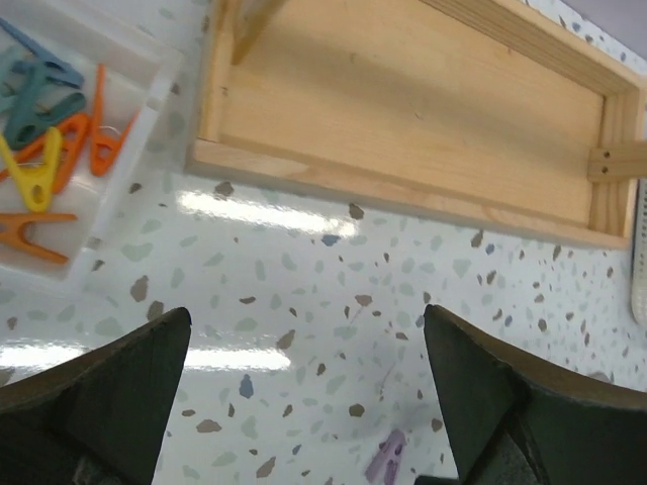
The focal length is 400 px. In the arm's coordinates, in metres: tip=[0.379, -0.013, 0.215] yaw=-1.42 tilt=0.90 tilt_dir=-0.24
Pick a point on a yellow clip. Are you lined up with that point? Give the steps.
Yellow clip: pixel (34, 181)
Where the gripper would land if it went straight down: (210, 267)
Error right in the image ≈ -0.116 m
Error up in the image ≈ 0.062 m
Image right, in the arm's axes = (cos(yaw), sin(yaw)) = (cos(-1.42), sin(-1.42)) = (0.150, -0.989)
Image up, in the arm's axes = (-sin(yaw), cos(yaw)) = (0.989, 0.150)
Move = error right · image right + error up · image up = -0.116 · (0.150, -0.989) + 0.062 · (0.989, 0.150) = (0.044, 0.124) m
Target = tip + move = (0.379, -0.013) + (0.044, 0.124) = (0.423, 0.111) m
Distance to move = √(0.044² + 0.124²) = 0.132 m
Lined up (within 0.02 m)? 0.132 ≥ 0.02, so no
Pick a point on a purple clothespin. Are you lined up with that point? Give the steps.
Purple clothespin: pixel (389, 455)
Where the gripper would land if it went straight down: (210, 267)
Error right in the image ≈ 0.187 m
Error up in the image ≈ -0.211 m
Image right, in the arm's axes = (cos(yaw), sin(yaw)) = (cos(-1.42), sin(-1.42)) = (0.150, -0.989)
Image up, in the arm's axes = (-sin(yaw), cos(yaw)) = (0.989, 0.150)
Move = error right · image right + error up · image up = 0.187 · (0.150, -0.989) + (-0.211) · (0.989, 0.150) = (-0.181, -0.217) m
Target = tip + move = (0.379, -0.013) + (-0.181, -0.217) = (0.198, -0.230) m
Distance to move = √((-0.181)² + (-0.217)²) = 0.283 m
Lined up (within 0.02 m)? 0.283 ≥ 0.02, so no
